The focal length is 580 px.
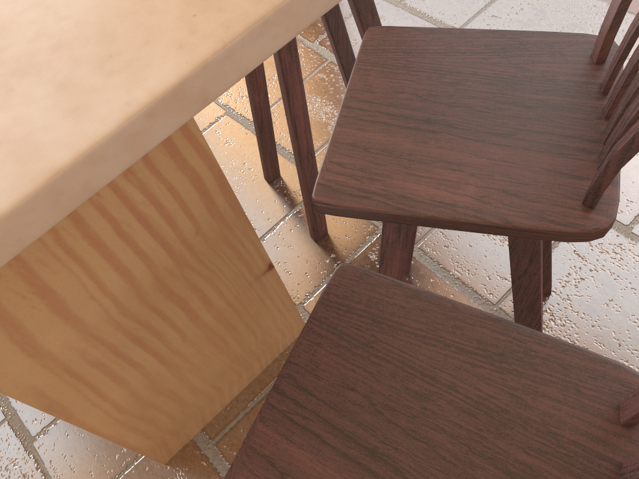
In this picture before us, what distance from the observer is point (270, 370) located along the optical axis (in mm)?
1650

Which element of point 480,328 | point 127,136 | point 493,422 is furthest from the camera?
point 480,328

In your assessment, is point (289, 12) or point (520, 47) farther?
point (520, 47)

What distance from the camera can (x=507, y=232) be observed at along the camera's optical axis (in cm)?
79

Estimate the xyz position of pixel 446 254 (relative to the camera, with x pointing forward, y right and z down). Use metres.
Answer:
(1.73, 0.38, 0.04)

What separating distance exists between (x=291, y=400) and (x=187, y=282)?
0.53 metres

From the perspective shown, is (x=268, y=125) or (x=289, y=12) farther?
(x=268, y=125)

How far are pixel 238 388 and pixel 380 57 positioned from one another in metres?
1.01

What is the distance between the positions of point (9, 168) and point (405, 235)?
2.32 ft

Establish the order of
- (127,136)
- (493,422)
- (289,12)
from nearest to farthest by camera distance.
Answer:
(127,136), (289,12), (493,422)

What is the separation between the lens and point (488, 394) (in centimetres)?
67

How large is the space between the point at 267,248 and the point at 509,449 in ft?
4.26

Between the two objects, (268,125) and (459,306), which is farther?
(268,125)

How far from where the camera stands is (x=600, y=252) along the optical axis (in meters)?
1.64

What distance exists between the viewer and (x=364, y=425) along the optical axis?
2.24 feet

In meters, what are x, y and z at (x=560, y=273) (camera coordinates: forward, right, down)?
(1.63, 0.68, 0.10)

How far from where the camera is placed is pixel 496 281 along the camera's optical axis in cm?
166

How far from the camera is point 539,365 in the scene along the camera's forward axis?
2.23 ft

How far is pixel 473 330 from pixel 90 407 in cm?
85

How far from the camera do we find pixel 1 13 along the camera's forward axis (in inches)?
21.5

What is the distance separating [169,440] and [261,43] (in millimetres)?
1285

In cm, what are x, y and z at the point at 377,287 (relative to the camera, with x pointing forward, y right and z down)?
(77, 8, 6)

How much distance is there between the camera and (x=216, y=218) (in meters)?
1.13
